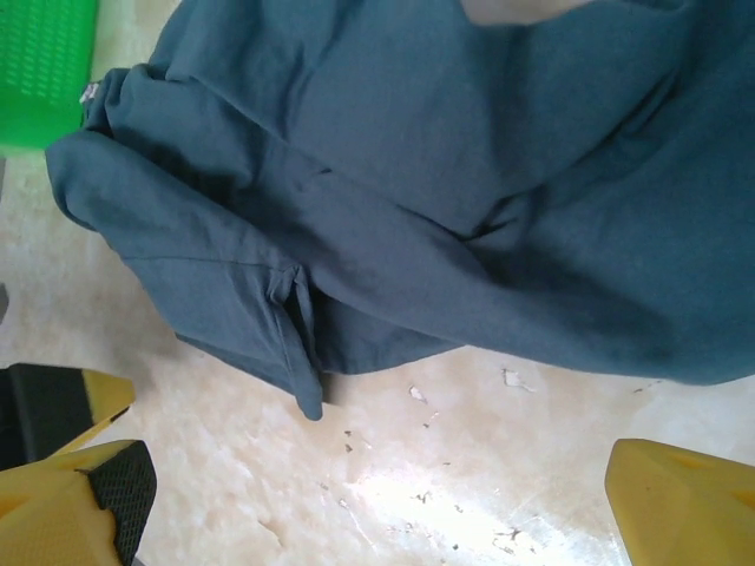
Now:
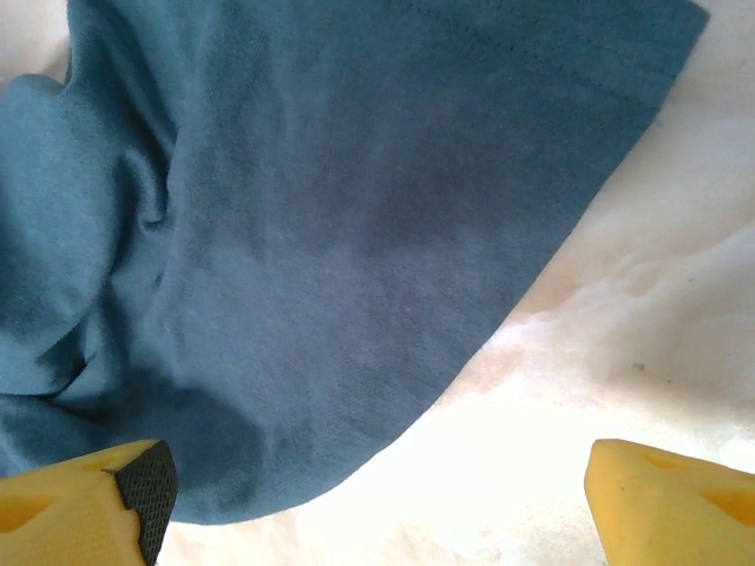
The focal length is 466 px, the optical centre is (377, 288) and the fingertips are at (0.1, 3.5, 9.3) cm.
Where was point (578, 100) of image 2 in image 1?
out of view
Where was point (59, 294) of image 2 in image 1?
[537, 161]
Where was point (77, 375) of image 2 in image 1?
[486, 232]
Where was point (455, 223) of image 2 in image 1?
out of view
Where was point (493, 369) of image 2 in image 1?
out of view
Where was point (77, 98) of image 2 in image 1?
[683, 17]
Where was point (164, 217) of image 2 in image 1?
[639, 131]
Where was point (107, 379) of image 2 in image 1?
[515, 243]
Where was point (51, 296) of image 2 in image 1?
[528, 161]
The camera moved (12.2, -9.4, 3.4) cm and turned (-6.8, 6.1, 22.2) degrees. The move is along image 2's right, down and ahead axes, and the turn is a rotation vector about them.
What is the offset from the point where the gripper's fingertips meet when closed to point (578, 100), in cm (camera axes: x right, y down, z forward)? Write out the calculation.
In image 1: out of view, so can't triangulate
Estimated depth ≈ 9.7 cm
Right of the camera = (x − centre x) × depth ÷ focal length = (578 − 377) × 9.7 ÷ 466 = 4.2 cm
Down from the camera = (y − centre y) × depth ÷ focal length = (100 − 288) × 9.7 ÷ 466 = -3.9 cm
From the fingertips = (right, down, depth) − fingertips = (4.2, -3.9, 9.7) − (0.1, 3.5, 9.3) = (4.1, -7.4, 0.4) cm
Between the fingers? no
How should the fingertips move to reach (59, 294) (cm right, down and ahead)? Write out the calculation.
In image 1: (537, 161)
Lens distortion: small
With the camera's turn undone = (537, 161) rotated by (6.8, -6.1, -22.2) degrees = (419, 61)
Disparity in x = 419 − 59 = 360 px
Pixels from centre = 419 − 377 = 42 px
Depth = (focal length × move right − pixels from centre × move ahead) ÷ disparity = (466 × 12.2 − 42 × 3.4) ÷ 360 = (5685.2 − 142.8) ÷ 360 = 5542.4 ÷ 360 = 15.4 cm
Right of the camera ≈ -10.7 cm
Down from the camera ≈ 0.2 cm
From the fingertips = (right, down, depth) − fingertips = (-10.7, 0.2, 15.4) − (0.1, 3.5, 9.3) = (-10.8, -3.3, 6.1) cm
Between the fingers? no
